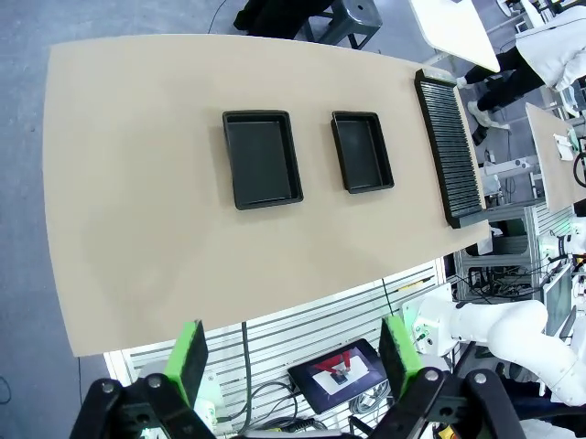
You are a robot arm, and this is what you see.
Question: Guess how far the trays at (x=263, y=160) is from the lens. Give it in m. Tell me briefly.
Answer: That's 0.644 meters.

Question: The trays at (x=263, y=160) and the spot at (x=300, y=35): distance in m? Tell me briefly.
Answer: 1.482 meters or so.

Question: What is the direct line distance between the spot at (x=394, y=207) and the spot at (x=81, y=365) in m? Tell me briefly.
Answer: About 1.388 meters.

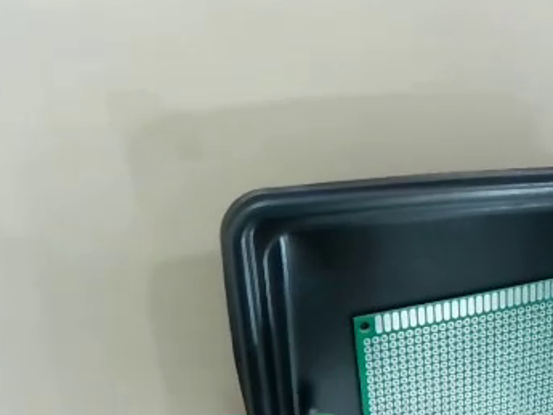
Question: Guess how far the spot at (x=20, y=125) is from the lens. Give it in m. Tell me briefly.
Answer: That's 0.136 meters.

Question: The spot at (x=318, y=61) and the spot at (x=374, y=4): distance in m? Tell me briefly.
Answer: 0.021 meters or so.

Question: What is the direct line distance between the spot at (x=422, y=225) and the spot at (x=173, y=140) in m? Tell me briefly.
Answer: About 0.068 meters.

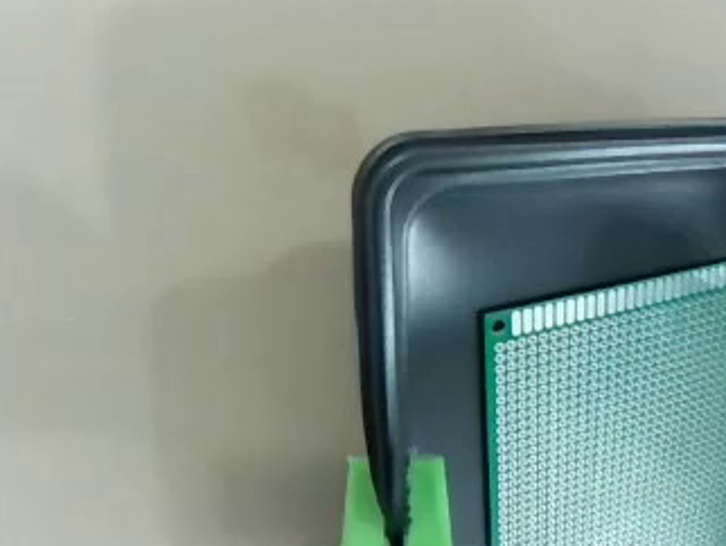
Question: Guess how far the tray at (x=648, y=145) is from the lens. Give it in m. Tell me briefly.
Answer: That's 0.116 meters.

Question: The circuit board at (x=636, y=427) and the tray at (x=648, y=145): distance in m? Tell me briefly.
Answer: 0.079 meters or so.

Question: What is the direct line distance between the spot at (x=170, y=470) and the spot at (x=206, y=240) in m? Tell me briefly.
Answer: About 0.054 meters.

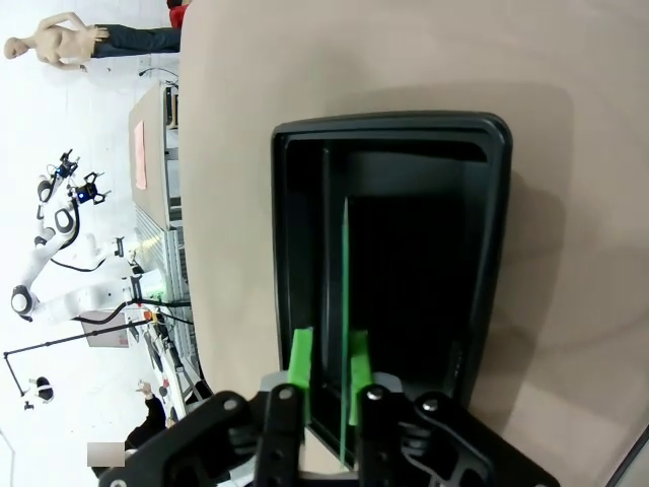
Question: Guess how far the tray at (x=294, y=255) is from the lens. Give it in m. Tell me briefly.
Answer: That's 0.214 meters.

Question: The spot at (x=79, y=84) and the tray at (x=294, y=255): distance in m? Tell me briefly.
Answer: 2.979 meters or so.

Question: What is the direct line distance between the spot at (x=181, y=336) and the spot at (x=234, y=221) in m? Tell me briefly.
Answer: About 1.368 meters.

